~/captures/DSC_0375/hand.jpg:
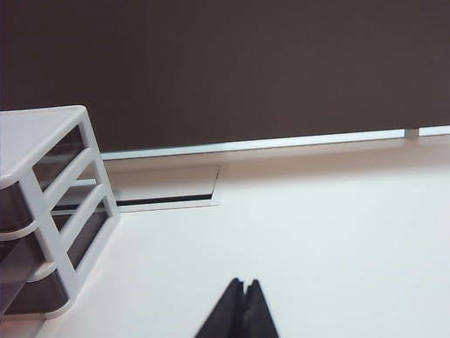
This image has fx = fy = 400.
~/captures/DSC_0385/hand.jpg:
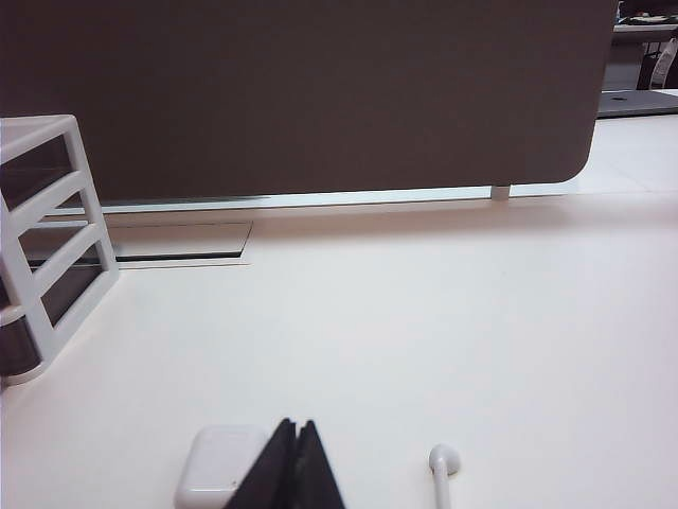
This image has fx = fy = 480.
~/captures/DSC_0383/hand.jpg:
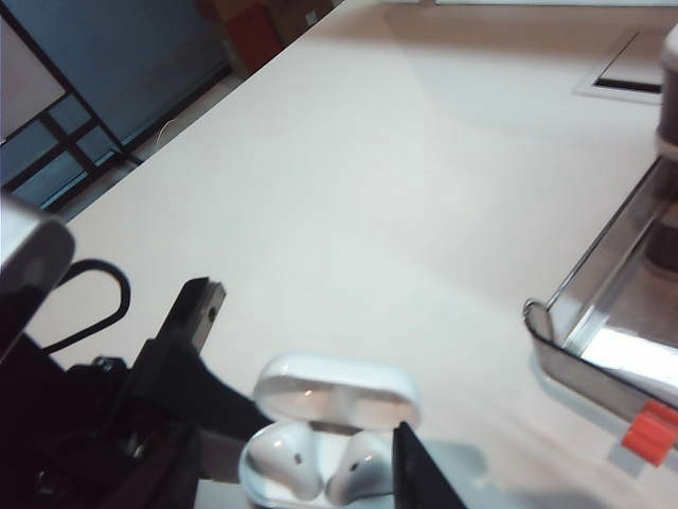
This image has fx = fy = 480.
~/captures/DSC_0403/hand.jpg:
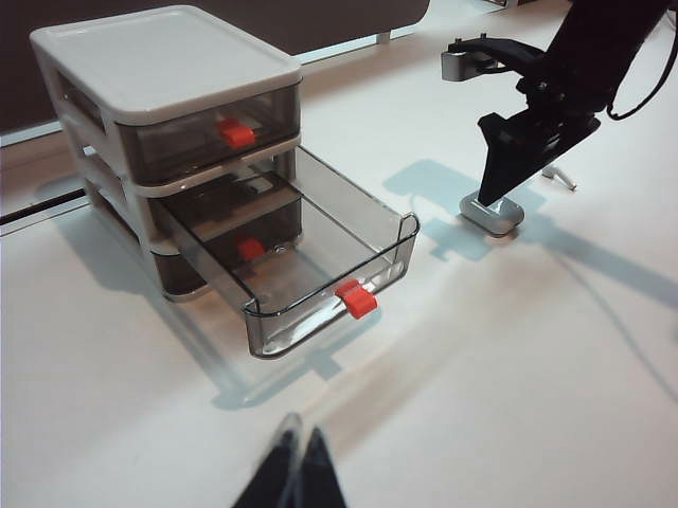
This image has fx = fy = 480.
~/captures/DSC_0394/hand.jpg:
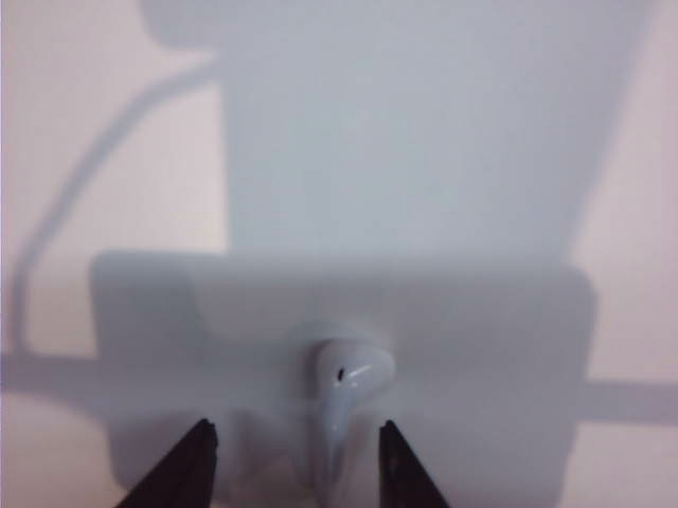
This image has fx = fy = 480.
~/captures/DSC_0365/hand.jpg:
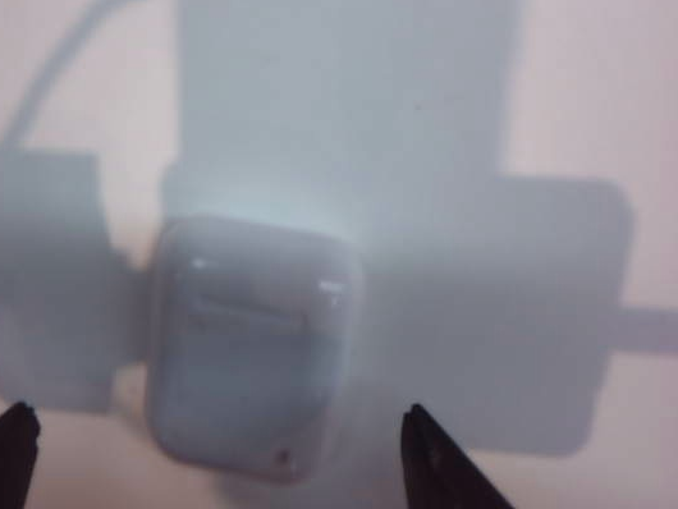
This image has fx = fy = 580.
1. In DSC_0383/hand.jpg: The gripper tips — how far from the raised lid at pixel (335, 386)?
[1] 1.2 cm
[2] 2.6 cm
[2] 2.6 cm
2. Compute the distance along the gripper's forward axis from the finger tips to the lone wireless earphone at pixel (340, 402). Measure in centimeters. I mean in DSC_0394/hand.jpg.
1.2 cm
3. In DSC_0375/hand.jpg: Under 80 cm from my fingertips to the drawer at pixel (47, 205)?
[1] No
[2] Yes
[2] Yes
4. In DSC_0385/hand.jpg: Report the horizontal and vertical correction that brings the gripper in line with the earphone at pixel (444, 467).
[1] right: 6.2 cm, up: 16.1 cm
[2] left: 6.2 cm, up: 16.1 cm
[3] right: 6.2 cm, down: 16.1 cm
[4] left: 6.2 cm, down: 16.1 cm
[3] right: 6.2 cm, down: 16.1 cm
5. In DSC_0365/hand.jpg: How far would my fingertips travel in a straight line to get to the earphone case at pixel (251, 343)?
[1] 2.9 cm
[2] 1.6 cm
[1] 2.9 cm
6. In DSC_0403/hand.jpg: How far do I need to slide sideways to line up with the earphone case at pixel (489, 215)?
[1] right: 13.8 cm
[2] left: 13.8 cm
[1] right: 13.8 cm
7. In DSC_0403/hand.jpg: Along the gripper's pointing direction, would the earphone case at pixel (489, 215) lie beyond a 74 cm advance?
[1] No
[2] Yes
[1] No
